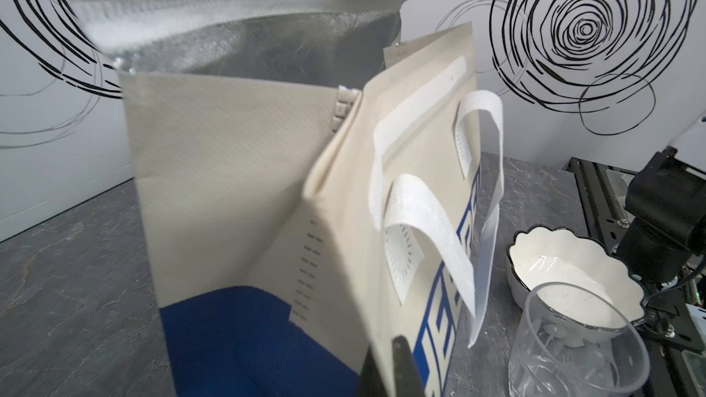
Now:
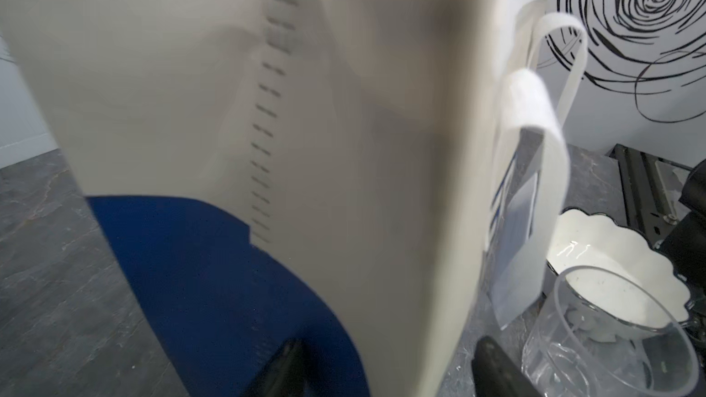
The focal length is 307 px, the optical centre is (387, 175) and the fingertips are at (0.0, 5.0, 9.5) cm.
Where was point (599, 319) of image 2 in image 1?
[569, 327]
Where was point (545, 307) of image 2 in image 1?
[521, 323]
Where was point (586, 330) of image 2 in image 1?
[560, 338]
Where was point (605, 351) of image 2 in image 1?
[579, 355]
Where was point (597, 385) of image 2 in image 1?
[575, 388]
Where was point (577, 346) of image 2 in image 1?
[552, 359]
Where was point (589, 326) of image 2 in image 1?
[562, 334]
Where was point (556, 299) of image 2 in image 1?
[528, 317]
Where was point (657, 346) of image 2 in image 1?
[621, 344]
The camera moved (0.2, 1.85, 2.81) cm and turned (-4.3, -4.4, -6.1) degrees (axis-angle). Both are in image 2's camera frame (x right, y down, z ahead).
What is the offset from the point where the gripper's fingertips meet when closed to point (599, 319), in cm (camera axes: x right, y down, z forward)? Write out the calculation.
Same point in image 1: (569, 327)
Lens distortion: small, but non-square pixels can throw off triangulation
Estimated depth ≈ 24.9 cm
Right of the camera ≈ 17.3 cm
Down from the camera ≈ 10.9 cm
From the fingertips = (right, down, depth) - fingertips = (17.3, 10.9, 24.9) - (0.0, 5.0, 9.5) = (17.3, 5.9, 15.4) cm
If I closed now, would that point be between the fingertips? no
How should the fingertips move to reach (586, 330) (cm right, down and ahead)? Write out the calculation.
Same point in image 1: (560, 338)
Lens distortion: small, but non-square pixels can throw off triangulation
Estimated depth ≈ 25.8 cm
Right of the camera ≈ 16.8 cm
Down from the camera ≈ 12.2 cm
From the fingertips = (right, down, depth) - fingertips = (16.8, 12.2, 25.8) - (0.0, 5.0, 9.5) = (16.8, 7.2, 16.3) cm
If I closed now, would that point be between the fingertips? no
